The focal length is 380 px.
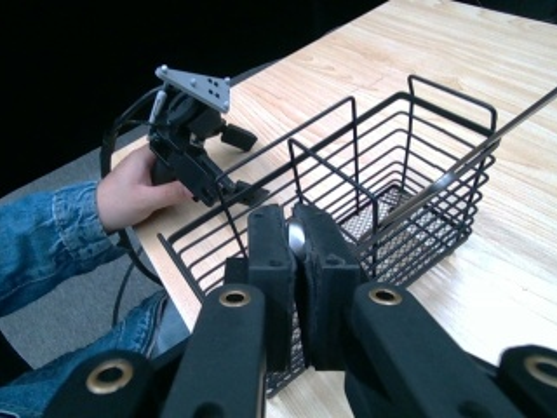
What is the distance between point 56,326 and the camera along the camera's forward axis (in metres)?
1.168

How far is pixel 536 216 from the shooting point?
34.1 centimetres

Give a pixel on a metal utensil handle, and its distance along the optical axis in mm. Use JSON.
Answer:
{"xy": [444, 182], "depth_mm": 219}

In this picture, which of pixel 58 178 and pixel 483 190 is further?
pixel 58 178

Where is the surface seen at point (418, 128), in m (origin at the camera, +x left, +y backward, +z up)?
(-0.160, -0.443, 0.093)

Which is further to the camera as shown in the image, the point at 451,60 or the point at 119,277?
the point at 119,277

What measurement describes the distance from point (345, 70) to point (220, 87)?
25.4 cm

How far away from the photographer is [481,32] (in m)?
0.545

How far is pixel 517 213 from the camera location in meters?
0.347

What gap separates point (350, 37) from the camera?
60.2cm

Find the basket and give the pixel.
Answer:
[373,183]

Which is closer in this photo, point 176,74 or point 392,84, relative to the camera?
point 176,74

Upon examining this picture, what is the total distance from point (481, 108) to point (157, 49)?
114.8 cm

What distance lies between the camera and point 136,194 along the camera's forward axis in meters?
0.376

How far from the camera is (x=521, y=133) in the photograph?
0.408 meters

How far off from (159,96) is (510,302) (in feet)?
1.132

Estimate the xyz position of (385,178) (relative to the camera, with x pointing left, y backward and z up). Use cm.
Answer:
(-11.0, -39.9, 3.2)

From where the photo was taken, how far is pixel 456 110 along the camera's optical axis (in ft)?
1.473

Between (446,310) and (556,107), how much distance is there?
28.2 centimetres
